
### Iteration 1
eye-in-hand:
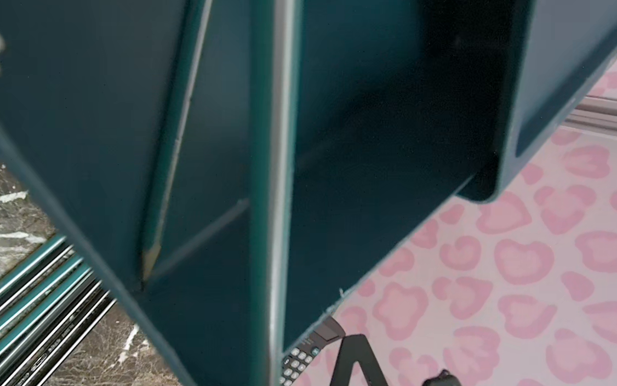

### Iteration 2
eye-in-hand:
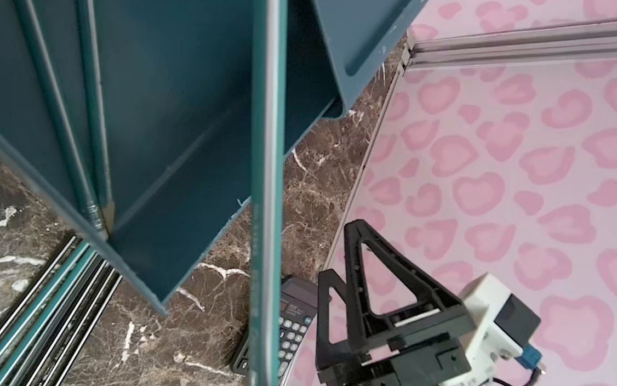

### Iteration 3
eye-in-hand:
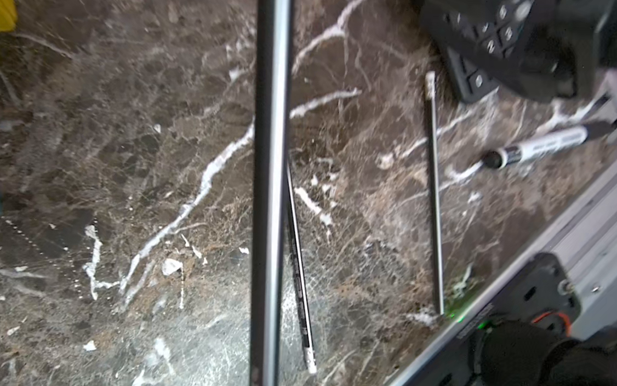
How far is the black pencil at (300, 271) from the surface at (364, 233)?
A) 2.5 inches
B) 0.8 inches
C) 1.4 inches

A

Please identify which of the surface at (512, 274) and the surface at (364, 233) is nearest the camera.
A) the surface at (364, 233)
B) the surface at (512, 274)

A

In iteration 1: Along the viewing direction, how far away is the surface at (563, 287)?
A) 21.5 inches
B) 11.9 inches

A

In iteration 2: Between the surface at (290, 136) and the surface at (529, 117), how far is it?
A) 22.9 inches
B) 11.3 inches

A

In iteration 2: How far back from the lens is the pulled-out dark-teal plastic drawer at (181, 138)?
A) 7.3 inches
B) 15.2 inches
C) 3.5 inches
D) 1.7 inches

A

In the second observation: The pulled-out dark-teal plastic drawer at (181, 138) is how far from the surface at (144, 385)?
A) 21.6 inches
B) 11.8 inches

B

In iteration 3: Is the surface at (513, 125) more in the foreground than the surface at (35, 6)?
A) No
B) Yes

A

